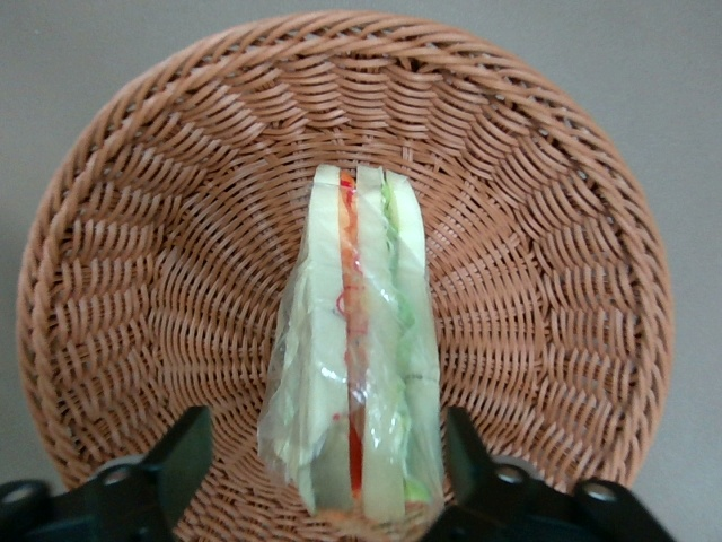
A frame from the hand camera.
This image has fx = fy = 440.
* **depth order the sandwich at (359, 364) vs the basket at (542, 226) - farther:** the basket
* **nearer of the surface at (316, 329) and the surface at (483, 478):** the surface at (483, 478)
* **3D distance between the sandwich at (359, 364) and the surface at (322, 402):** 1.7 cm
